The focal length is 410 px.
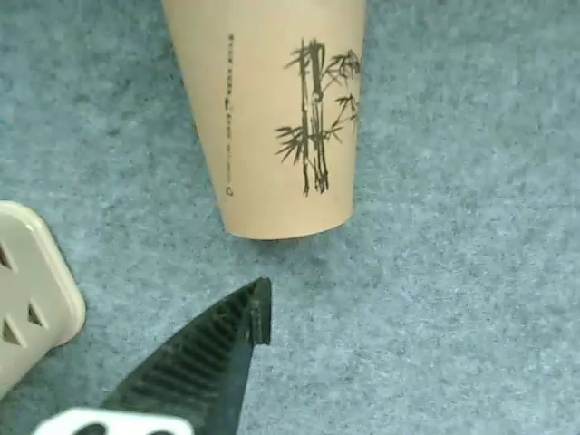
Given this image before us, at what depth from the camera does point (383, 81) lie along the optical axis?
0.198 m

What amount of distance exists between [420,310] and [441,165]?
7.6 cm

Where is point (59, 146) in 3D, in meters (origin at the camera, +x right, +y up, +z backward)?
(-0.110, 0.033, -0.200)

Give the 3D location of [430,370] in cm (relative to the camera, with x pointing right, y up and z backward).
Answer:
(7.6, -8.4, -22.1)

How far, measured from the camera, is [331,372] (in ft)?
0.723

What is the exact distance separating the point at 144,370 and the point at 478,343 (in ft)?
0.616

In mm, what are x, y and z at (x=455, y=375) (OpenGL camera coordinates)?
(90, -87, -221)

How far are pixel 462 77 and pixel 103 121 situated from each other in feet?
0.568

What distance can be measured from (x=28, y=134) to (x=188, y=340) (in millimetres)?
157

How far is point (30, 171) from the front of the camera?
202 mm

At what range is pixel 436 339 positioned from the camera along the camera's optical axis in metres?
0.219

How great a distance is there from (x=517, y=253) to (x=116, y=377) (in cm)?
21.9

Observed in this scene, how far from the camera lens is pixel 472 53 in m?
0.196

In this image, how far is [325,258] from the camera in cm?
21.1

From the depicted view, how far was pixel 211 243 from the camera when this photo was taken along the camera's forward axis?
0.684 feet

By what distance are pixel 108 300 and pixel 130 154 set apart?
0.076 metres

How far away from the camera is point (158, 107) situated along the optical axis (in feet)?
0.644

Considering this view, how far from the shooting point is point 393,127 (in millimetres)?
202
